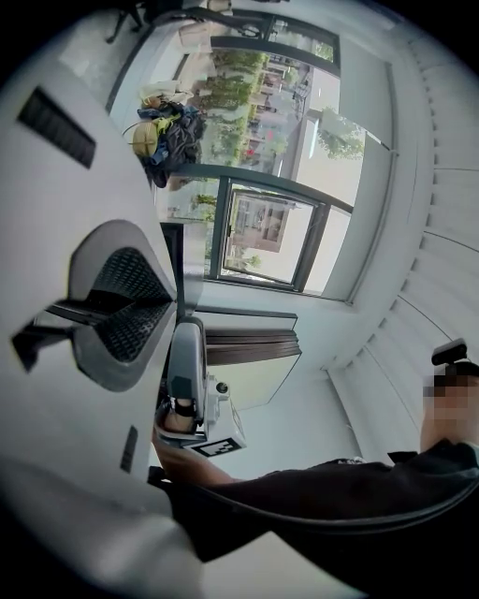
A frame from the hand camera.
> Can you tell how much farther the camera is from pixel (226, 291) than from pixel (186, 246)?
77 cm
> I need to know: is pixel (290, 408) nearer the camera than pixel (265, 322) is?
no
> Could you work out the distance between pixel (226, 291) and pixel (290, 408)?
147 cm
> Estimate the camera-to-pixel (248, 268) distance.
134 cm
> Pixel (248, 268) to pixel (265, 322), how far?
56 cm
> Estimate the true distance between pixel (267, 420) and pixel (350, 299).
161 cm
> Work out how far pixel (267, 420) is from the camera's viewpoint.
120 cm
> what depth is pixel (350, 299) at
137 cm
